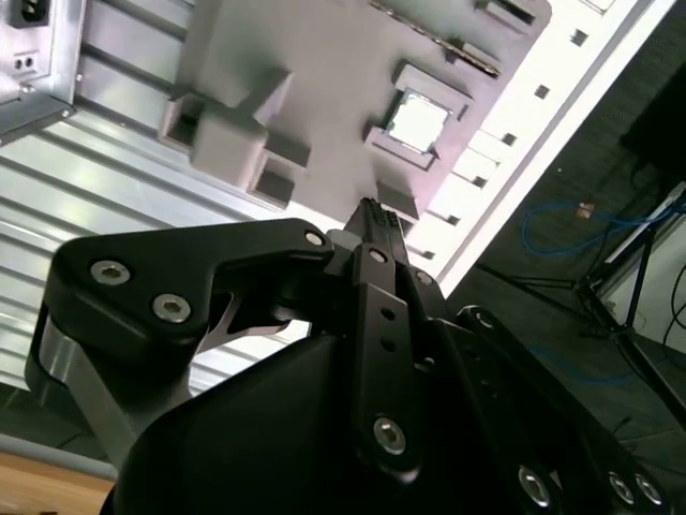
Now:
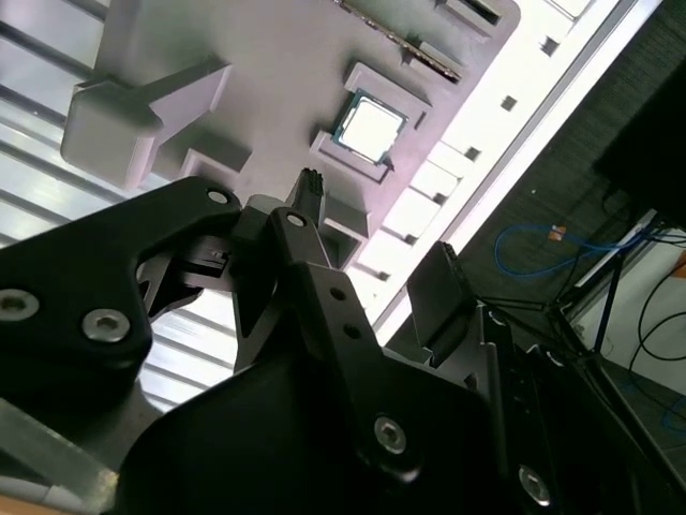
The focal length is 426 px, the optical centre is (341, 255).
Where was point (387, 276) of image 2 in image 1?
[432, 254]
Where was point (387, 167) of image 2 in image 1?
[433, 156]
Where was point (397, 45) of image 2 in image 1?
[442, 47]
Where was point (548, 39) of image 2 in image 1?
[578, 31]
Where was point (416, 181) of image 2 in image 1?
[458, 168]
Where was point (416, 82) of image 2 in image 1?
[459, 78]
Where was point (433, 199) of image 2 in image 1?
[474, 182]
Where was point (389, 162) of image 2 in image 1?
[435, 151]
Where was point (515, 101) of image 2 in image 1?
[547, 89]
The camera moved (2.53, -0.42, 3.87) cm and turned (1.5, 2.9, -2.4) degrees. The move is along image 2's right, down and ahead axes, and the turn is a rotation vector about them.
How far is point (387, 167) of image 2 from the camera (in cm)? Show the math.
Same point in image 1: (433, 156)
Lens distortion: small
Corrected for the turn = (433, 156) rotated by (-1.5, -2.9, 2.4) degrees = (414, 172)
Disparity in x = 414 − 387 = 27 px
Pixels from centre = 414 − 341 = 73 px
Depth = (focal length × move right − pixels from centre × move ahead) / disparity = (426 × 2.53 − 73 × 3.87) / 27 = (1077.78 − 282.51) / 27 = 795.27 / 27 = 29.5 cm
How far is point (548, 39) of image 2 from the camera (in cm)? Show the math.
Same point in image 1: (578, 31)
Lens distortion: small
Corrected for the turn = (578, 31) rotated by (-1.5, -2.9, 2.4) degrees = (556, 60)
Disparity in y = 60 − 39 = 21 px
Pixels from centre = 60 − 255 = -195 px
Depth = (focal length × move down − pixels from centre × move ahead) / disparity = (426 × (-0.42) − (-195) × 3.87) / 21 = (-178.92 − (-754.65)) / 21 = 575.73 / 21 = 27.4 cm
